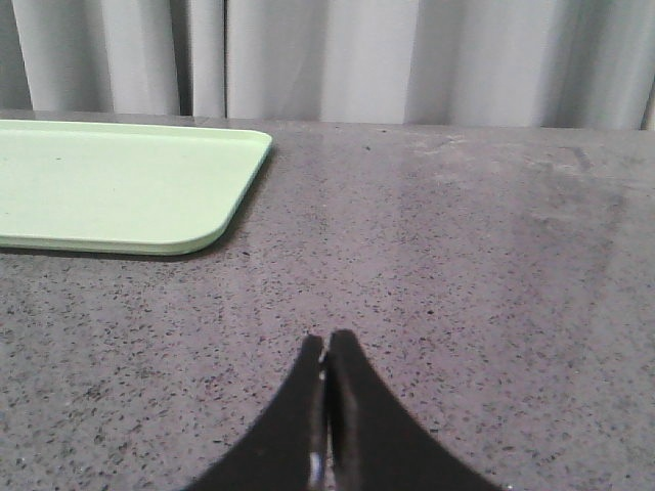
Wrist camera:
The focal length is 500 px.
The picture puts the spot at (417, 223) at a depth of 15 inches.
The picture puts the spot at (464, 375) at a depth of 9 inches.
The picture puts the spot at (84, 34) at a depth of 25 inches.
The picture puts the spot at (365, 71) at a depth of 24 inches.
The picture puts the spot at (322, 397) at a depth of 3 inches.
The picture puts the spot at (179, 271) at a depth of 12 inches.
